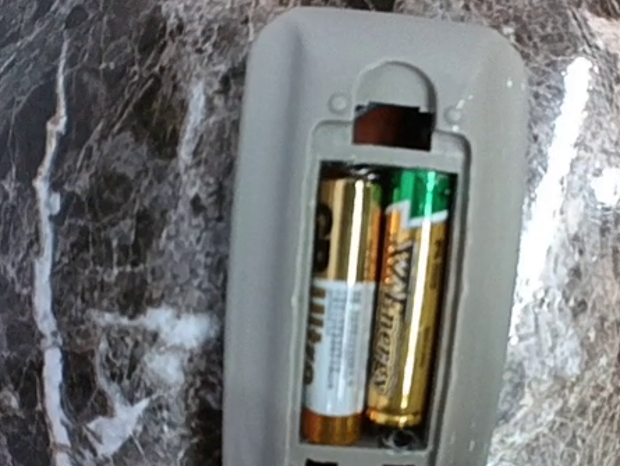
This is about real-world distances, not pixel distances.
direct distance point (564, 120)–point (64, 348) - 5 inches
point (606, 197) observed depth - 4 inches
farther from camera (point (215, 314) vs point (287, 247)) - point (215, 314)
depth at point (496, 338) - 3 inches
